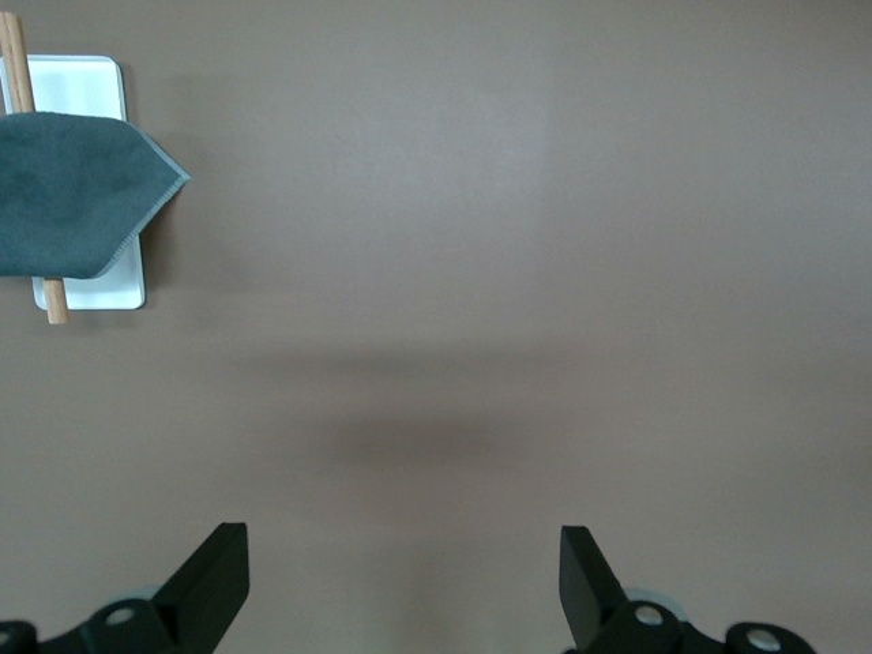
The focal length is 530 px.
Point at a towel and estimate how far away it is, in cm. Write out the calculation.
Pixel: (86, 180)
Endpoints: (94, 117), (94, 275)
Size in the image = 275 - 117 = 158 px
Actual size ≈ 13.8 cm
Depth = focal length · actual size / size in the image = 530 · 13.8 / 158 = 46.3 cm
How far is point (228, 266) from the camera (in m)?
0.545
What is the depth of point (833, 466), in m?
0.611
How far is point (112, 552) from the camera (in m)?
0.600
